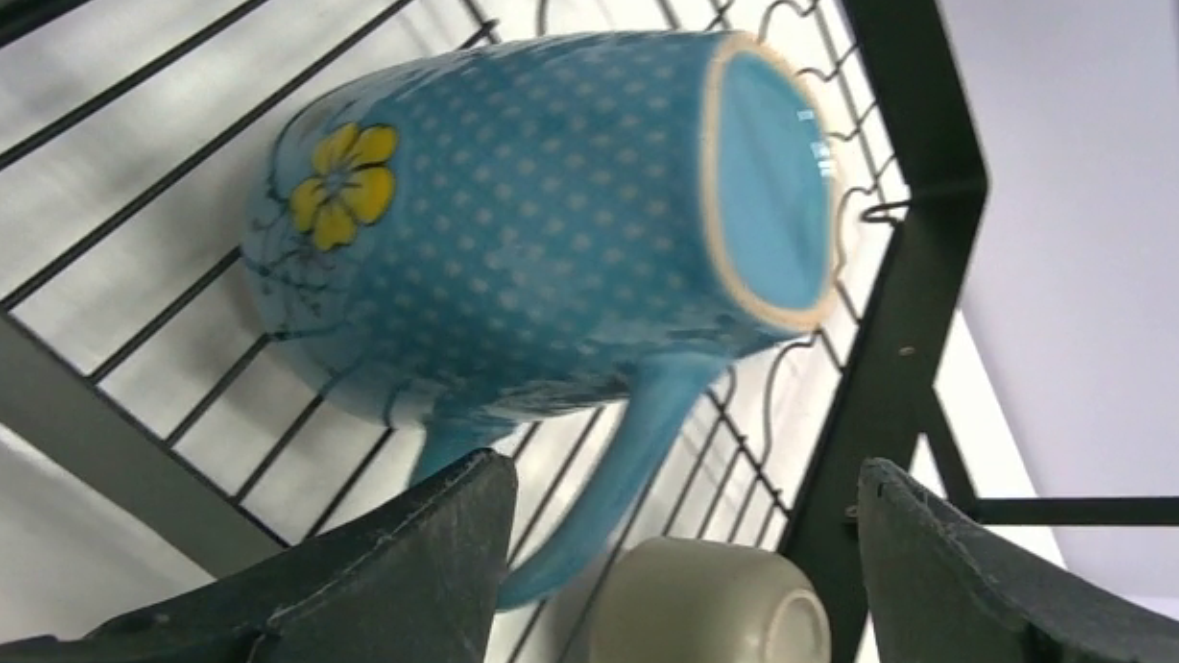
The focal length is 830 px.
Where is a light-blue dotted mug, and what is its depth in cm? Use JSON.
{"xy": [542, 239], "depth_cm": 14.3}
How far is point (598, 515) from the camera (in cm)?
16.0
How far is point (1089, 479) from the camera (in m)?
0.824
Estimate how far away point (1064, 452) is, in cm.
80.2
